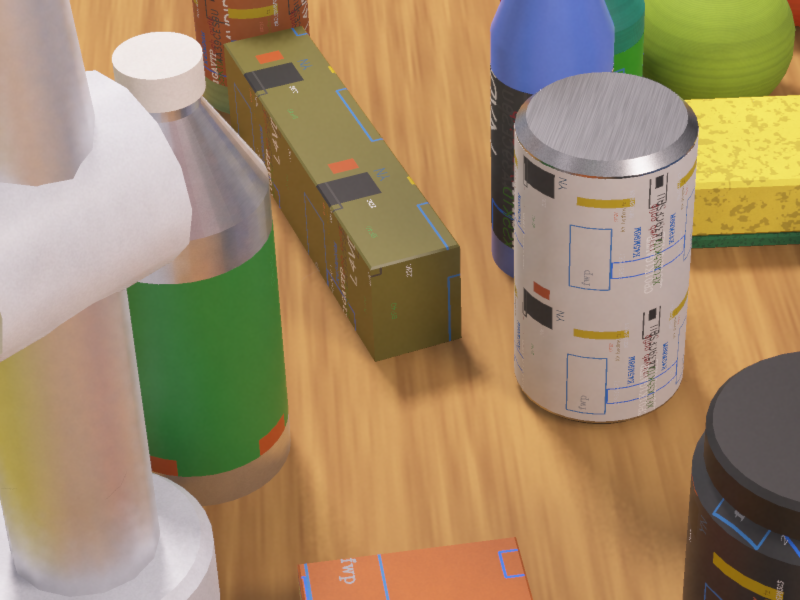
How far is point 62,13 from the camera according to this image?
1.990ft

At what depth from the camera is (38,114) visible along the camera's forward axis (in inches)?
23.94

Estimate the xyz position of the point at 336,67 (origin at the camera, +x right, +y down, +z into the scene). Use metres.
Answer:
(-0.030, -0.112, 1.035)

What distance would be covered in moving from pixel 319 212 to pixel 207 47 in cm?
14.6

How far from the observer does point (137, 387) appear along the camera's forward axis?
69.1cm

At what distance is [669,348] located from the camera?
81.2 centimetres

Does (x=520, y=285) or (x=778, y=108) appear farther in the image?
(x=778, y=108)

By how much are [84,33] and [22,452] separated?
43.1 cm

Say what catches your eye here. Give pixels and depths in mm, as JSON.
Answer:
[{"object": "can", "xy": [602, 245], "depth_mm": 769}, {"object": "bottle", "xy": [208, 294], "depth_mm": 739}]

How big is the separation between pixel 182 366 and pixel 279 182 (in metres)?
0.19

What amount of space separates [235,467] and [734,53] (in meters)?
0.31

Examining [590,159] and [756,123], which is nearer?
[590,159]

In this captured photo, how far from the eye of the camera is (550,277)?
2.581 ft

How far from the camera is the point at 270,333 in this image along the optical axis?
0.77m

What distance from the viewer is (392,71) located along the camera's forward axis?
1.03 metres

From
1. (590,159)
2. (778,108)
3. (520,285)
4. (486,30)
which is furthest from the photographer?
(486,30)

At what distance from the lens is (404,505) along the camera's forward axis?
794 millimetres

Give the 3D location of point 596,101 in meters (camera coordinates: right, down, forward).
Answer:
(0.071, -0.072, 0.781)
